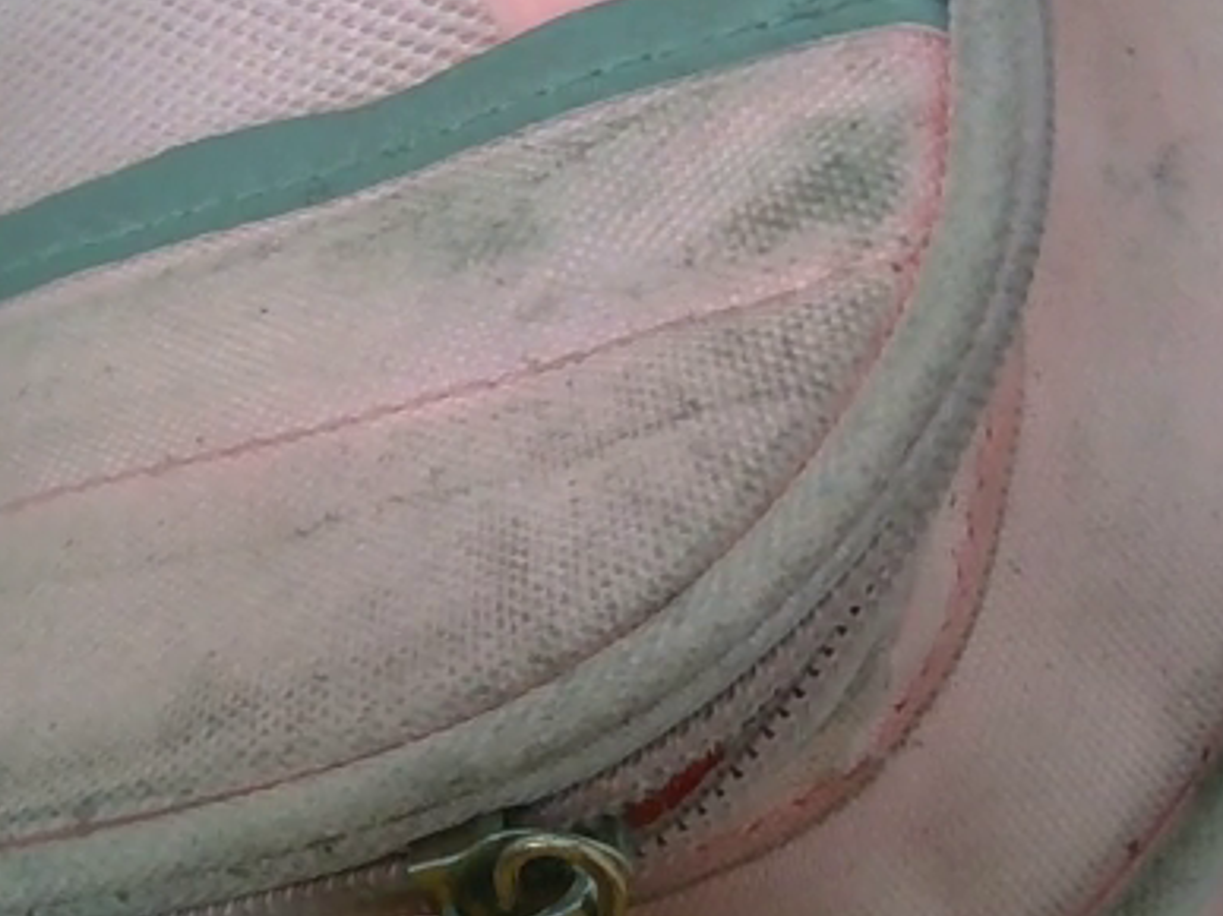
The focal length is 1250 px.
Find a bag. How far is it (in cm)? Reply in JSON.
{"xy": [225, 393], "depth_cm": 10.2}
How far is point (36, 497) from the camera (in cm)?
10.5
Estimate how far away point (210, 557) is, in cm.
9.7
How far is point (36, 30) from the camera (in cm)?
12.1
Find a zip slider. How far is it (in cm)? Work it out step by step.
Pixel: (519, 895)
Opposite edges: (413, 881), (627, 903)
Span in pixels = sqrt((627 - 413)**2 + (903 - 881)**2) = 215 px
Physical span ~ 1.4 cm
Distance = focal length * physical span / span in pixels = 1250 * 1.4 / 215 = 8.1 cm
